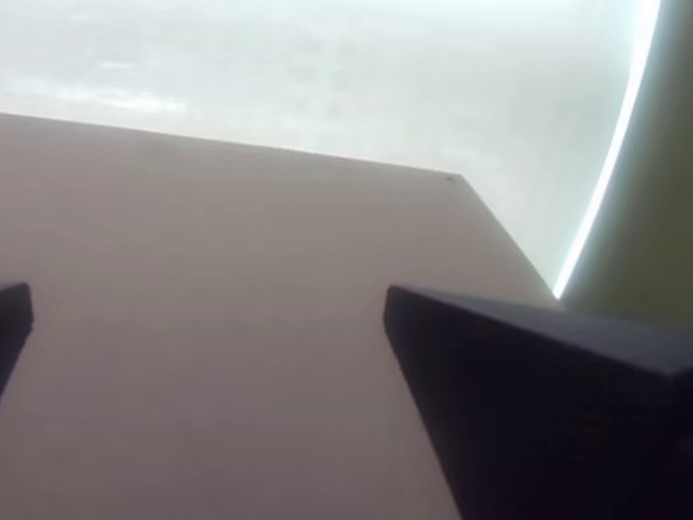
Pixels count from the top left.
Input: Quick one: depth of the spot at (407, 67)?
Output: Measured from the camera, the spot at (407, 67) is 0.663 metres away.
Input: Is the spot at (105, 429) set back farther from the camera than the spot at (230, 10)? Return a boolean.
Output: false
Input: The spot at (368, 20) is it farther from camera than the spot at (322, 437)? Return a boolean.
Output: true
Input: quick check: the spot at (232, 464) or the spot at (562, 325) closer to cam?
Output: In the depth comparison of the spot at (232, 464) and the spot at (562, 325), the closer one is the spot at (562, 325).
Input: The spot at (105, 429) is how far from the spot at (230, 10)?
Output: Measured in 3D, the distance from the spot at (230, 10) to the spot at (105, 429) is 0.510 metres.
